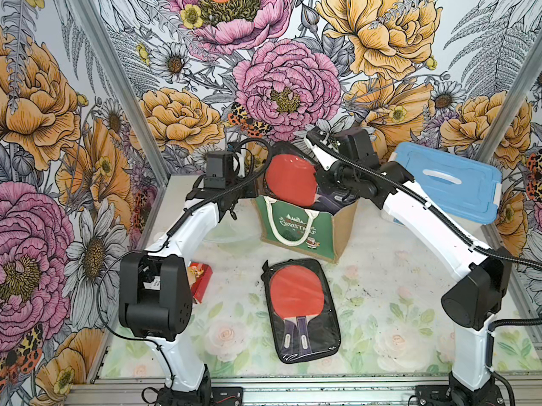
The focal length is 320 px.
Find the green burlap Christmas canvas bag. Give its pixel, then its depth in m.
(313, 232), 0.940 m
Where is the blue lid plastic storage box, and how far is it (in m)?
(471, 190), 0.950 m
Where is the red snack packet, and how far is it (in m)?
(199, 274), 0.928 m
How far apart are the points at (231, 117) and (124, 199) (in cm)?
42.8
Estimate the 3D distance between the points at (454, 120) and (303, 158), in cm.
60.5
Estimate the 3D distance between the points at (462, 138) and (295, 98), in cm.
61.4
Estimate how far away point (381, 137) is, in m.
1.155
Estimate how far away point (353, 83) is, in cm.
100.6
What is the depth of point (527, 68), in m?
0.940
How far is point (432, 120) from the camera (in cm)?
110.5
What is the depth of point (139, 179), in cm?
111.4
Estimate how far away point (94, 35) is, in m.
0.847
